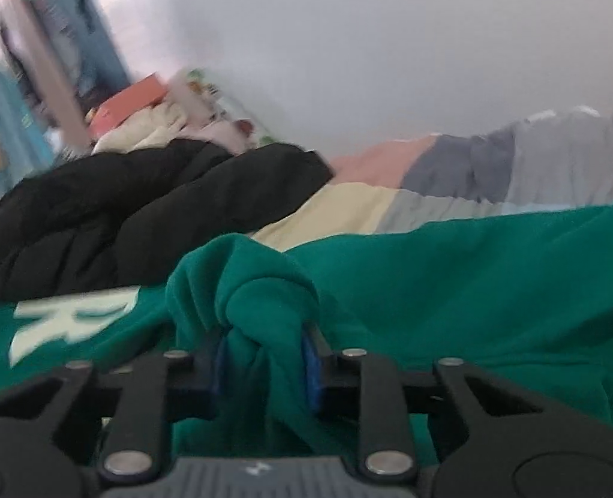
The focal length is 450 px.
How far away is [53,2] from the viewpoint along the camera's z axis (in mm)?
1448

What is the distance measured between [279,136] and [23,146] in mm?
1105

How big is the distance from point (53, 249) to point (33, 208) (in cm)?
10.9

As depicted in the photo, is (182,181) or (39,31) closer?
(182,181)

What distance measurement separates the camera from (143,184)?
30.76 inches

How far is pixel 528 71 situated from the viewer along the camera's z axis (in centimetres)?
129.5

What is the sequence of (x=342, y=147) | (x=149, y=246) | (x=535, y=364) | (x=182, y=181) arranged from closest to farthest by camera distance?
(x=535, y=364)
(x=149, y=246)
(x=182, y=181)
(x=342, y=147)

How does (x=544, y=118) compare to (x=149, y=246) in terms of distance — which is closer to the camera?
(x=544, y=118)

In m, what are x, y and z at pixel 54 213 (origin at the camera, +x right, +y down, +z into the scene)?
(-0.413, -0.058, 0.652)

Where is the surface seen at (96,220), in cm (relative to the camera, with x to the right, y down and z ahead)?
(-35.5, -4.8, 69.7)

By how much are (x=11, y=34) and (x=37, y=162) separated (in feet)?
1.897

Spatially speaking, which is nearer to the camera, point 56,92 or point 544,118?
point 544,118

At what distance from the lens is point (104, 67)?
6.488 feet

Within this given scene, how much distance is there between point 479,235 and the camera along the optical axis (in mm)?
302

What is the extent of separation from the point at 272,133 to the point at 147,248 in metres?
1.481

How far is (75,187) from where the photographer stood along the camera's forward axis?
0.698 metres

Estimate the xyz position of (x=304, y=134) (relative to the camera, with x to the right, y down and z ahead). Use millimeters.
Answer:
(-5, -500, 1903)

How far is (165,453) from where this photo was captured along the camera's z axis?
6.0 cm

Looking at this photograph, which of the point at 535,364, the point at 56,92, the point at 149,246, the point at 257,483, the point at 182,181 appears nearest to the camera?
the point at 257,483

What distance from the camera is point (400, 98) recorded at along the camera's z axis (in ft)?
5.231

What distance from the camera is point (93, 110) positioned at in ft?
5.958

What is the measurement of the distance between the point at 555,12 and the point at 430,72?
521mm

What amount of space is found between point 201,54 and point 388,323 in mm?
1968
